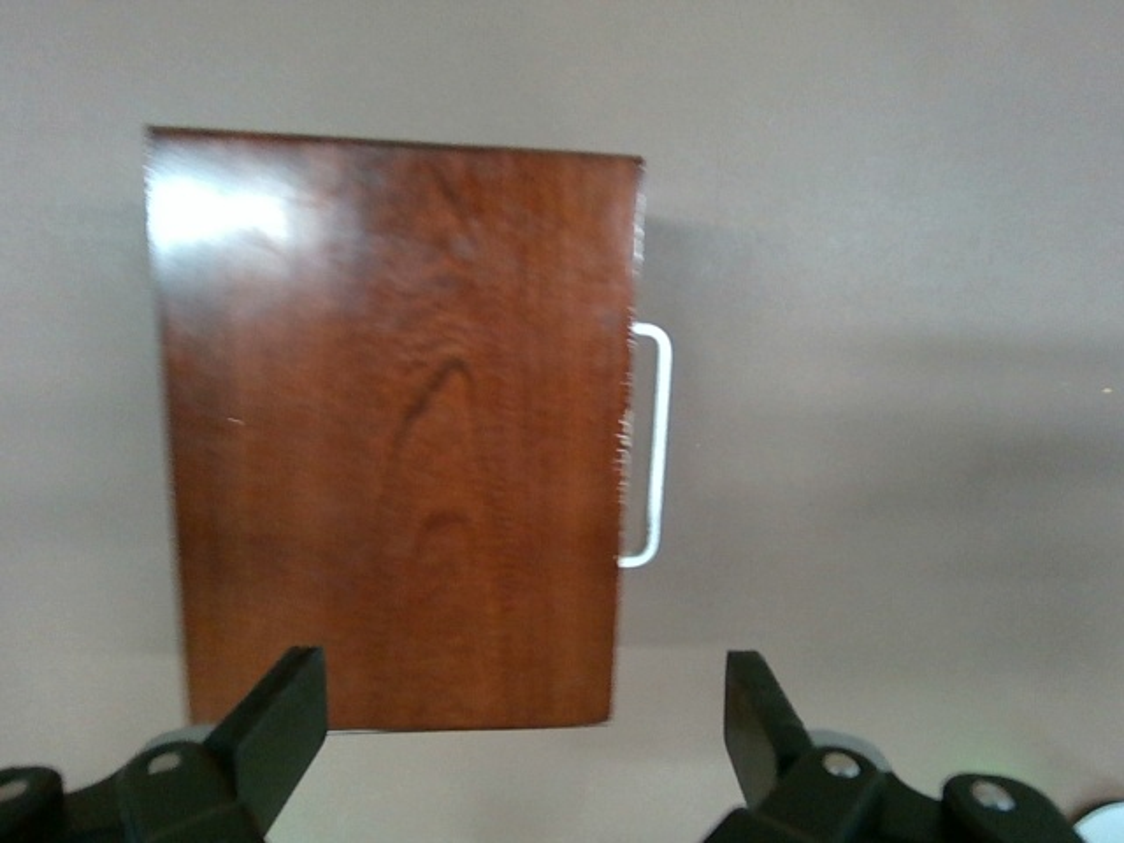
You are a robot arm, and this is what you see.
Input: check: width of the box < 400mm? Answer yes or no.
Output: Yes.
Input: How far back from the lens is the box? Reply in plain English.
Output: Its depth is about 383mm.
